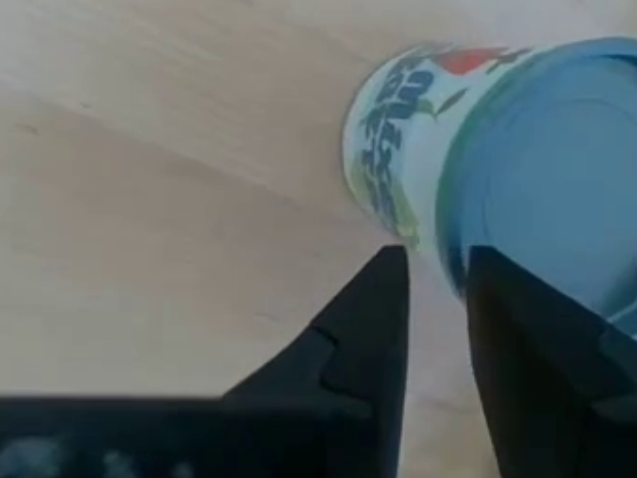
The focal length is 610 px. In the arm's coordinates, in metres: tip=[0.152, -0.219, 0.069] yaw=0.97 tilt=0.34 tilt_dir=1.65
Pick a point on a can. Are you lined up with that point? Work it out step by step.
Can: at (564, 184)
Going straight down, the gripper lands at: (340, 202)
Offset right in the image ≈ 0.029 m
Offset up in the image ≈ 0.015 m
Image right, in the arm's axes = (cos(yaw), sin(yaw)) = (cos(0.97), sin(0.97)) = (0.565, 0.825)
Image up, in the arm's axes = (-sin(yaw), cos(yaw)) = (-0.825, 0.565)
Move = offset right × image right + offset up × image up = 0.029 × (0.565, 0.825) + 0.015 × (-0.825, 0.565) = (0.004, 0.032) m
Target = tip + move = (0.152, -0.219) + (0.004, 0.032) = (0.156, -0.187) m
Length of the move = √(0.004² + 0.032²) = 0.032 m
Lined up (within 0.02 m)? 0.032 ≥ 0.02, so no
